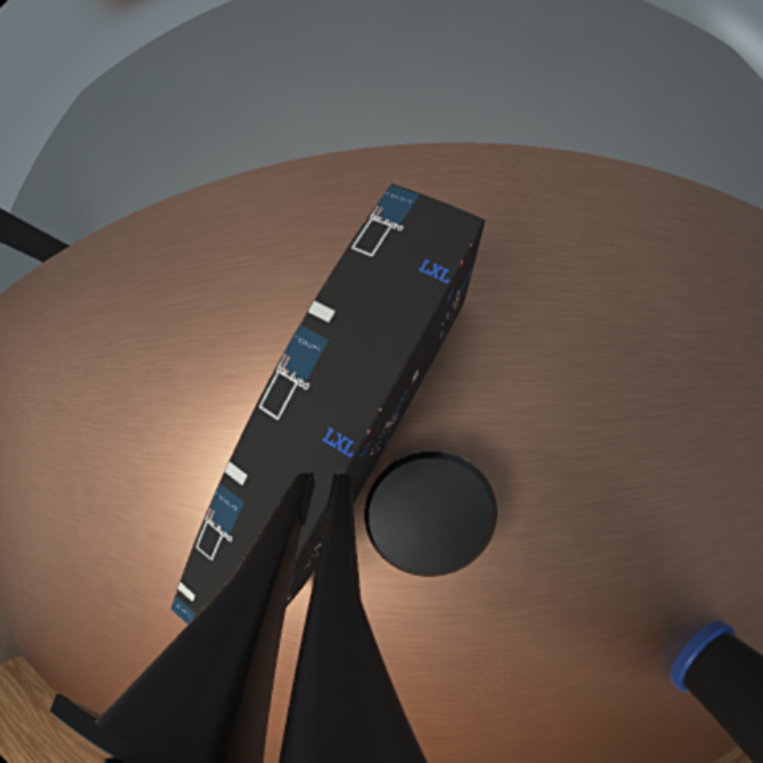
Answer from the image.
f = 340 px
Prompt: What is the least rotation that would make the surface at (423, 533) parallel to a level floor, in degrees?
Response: 0

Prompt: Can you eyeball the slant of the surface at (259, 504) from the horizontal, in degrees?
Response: 0

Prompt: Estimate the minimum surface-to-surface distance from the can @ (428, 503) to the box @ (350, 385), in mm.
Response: 7

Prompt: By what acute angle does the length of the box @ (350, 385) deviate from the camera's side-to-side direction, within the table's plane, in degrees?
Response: 61

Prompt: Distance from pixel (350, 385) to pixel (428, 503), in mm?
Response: 105

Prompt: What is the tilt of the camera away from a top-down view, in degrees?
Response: 11

